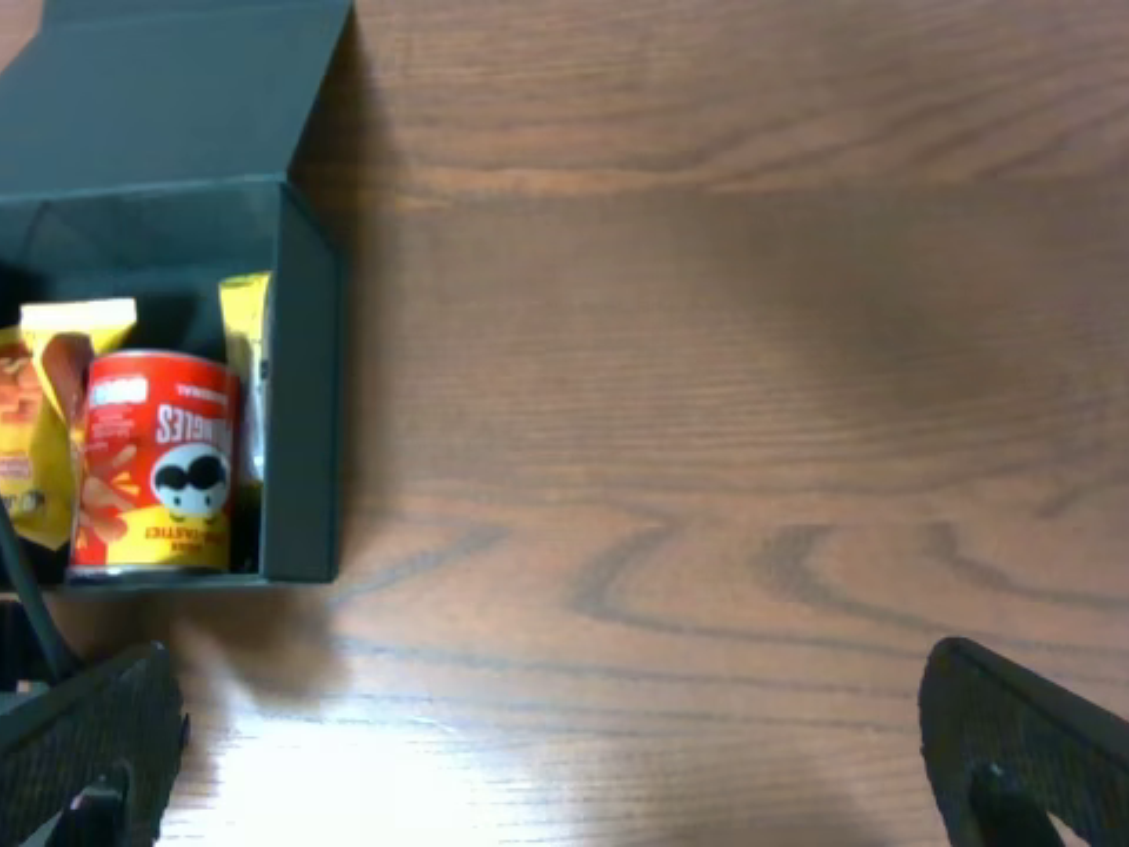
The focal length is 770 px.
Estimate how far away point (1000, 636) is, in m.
0.352
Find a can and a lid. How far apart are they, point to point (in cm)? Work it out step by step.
Can: at (161, 396), depth ≈ 34.7 cm
Lid: at (151, 95), depth ≈ 39.1 cm
Offset across the image ≈ 15.9 cm
Depth offset = 39.1 − 34.7 = 4.4 cm
Straight-line distance = √(offset across the image² + depth offset²) = √(15.9² + 4.4²) = 16.5 cm
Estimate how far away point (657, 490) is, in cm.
38.0
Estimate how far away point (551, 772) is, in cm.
35.6
